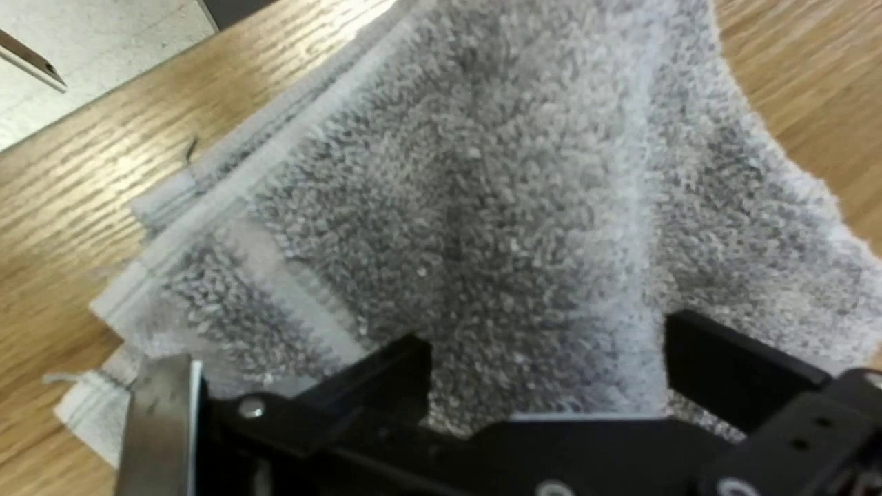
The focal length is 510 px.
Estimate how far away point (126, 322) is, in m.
0.121
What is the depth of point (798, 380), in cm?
10.4
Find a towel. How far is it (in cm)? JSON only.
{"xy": [538, 173], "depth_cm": 11.4}
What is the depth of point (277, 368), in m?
0.131
